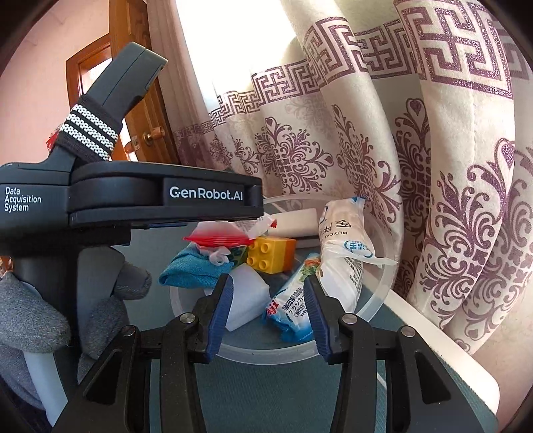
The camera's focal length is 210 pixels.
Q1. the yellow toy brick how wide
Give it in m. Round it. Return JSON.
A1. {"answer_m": 0.05}

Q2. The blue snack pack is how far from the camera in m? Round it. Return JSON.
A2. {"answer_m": 0.15}

